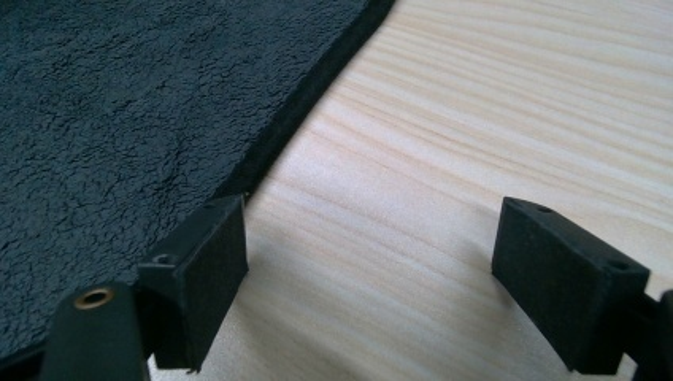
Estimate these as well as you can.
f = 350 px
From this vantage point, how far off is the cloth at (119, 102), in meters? Around 0.136 m
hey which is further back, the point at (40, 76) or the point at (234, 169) The point at (40, 76)
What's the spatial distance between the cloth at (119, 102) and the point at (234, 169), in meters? Around 0.059 m
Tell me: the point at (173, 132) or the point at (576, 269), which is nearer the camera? The point at (576, 269)
